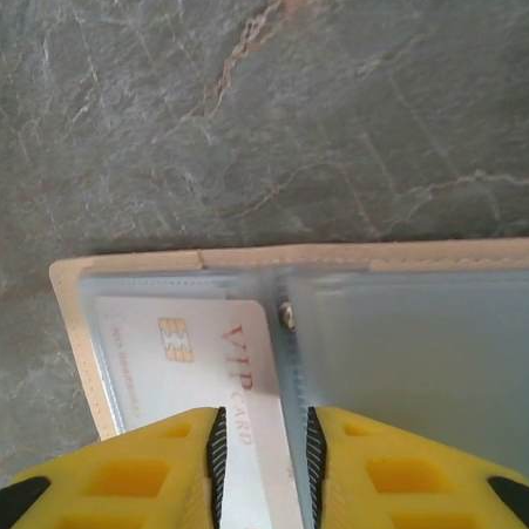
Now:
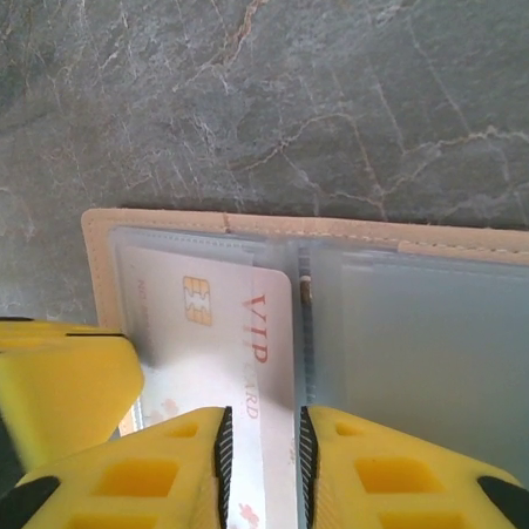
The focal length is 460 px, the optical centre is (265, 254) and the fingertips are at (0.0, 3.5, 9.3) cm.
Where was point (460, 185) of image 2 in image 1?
[453, 225]
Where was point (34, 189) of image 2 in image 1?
[4, 243]
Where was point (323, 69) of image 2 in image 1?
[308, 120]
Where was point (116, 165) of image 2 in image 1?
[96, 217]
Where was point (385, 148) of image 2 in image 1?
[377, 193]
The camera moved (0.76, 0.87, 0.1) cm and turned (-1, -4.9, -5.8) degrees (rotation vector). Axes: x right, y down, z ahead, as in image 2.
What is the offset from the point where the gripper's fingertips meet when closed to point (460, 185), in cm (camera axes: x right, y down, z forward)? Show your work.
Match in image 1: (453, 225)
Lens distortion: small
Without the rotation = (453, 225) rotated by (1, 4.9, 5.8) degrees = (503, 238)
Shift in y = 238 - 185 = 53 px
Pixels from centre = 238 - 254 = -16 px
Depth = (focal length * move down - pixels from centre * move ahead) / shift = (460 * 0.87 - (-16) * 0.1) / 53 = (400.2 - (-1.6)) / 53 = 401.8 / 53 = 7.6 cm
Right of the camera = (x - centre x) * depth / focal length = (460 - 265) * 7.6 / 460 = 3.2 cm
Down from the camera = (y - centre y) * depth / focal length = (185 - 254) * 7.6 / 460 = -1.1 cm
From the fingertips = (right, down, depth) - fingertips = (3.2, -1.1, 7.6) - (0.0, 3.5, 9.3) = (3.2, -4.6, -1.7) cm
Between the fingers? no
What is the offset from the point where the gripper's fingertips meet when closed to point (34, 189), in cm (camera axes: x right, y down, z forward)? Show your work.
Match in image 1: (4, 243)
Lens distortion: small
Without the rotation = (4, 243) rotated by (1, 4.9, 5.8) degrees = (56, 212)
Shift in y = 212 - 189 = 23 px
Pixels from centre = 212 - 254 = -42 px
Depth = (focal length * move down - pixels from centre * move ahead) / shift = (460 * 0.87 - (-42) * 0.1) / 23 = (400.2 - (-4.2)) / 23 = 404.4 / 23 = 17.6 cm
Right of the camera = (x - centre x) * depth / focal length = (34 - 265) * 17.6 / 460 = -8.8 cm
Down from the camera = (y - centre y) * depth / focal length = (189 - 254) * 17.6 / 460 = -2.5 cm
From the fingertips = (right, down, depth) - fingertips = (-8.8, -2.5, 17.6) - (0.0, 3.5, 9.3) = (-8.8, -6.0, 8.3) cm
Between the fingers? no
